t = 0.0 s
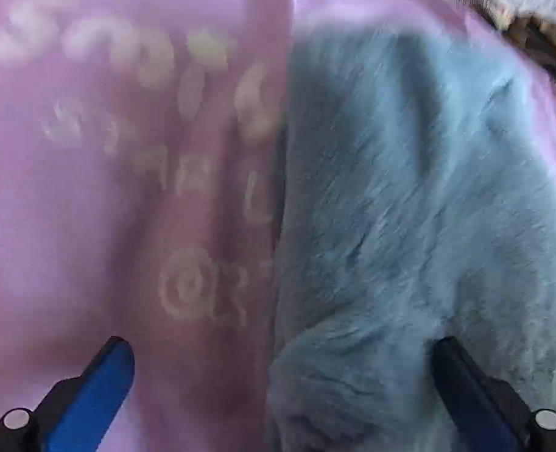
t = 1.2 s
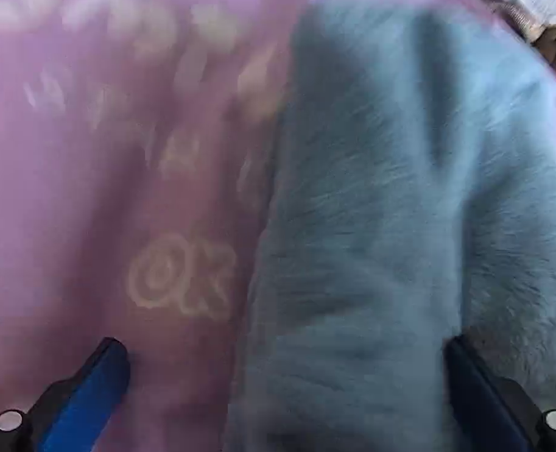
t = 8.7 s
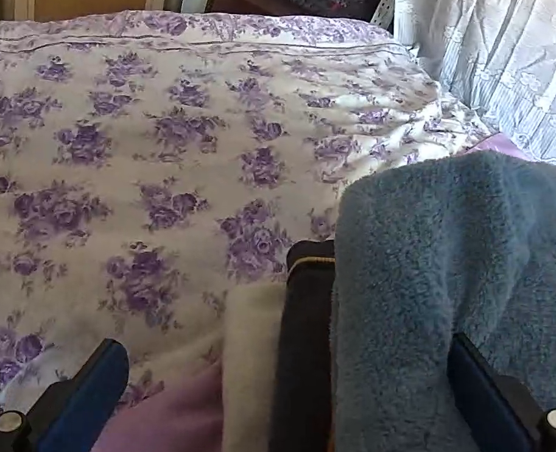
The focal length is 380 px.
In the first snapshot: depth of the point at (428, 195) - 11.9 centimetres
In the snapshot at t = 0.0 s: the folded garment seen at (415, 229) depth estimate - 11.5 centimetres
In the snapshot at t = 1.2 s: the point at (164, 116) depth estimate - 15.4 centimetres
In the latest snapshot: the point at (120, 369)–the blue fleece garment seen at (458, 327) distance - 10.5 centimetres
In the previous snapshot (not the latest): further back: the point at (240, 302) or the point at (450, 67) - The point at (240, 302)
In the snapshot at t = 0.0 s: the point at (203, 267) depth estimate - 14.8 centimetres
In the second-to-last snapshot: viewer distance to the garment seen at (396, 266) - 8.8 centimetres
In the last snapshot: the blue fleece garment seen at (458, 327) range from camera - 10.3 centimetres
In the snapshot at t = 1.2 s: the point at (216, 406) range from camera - 11.1 centimetres
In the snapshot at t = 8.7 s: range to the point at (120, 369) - 10.4 centimetres
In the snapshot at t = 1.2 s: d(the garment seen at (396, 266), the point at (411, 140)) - 3.5 centimetres
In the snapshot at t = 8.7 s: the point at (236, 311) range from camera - 23.3 centimetres
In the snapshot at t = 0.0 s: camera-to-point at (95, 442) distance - 7.9 centimetres
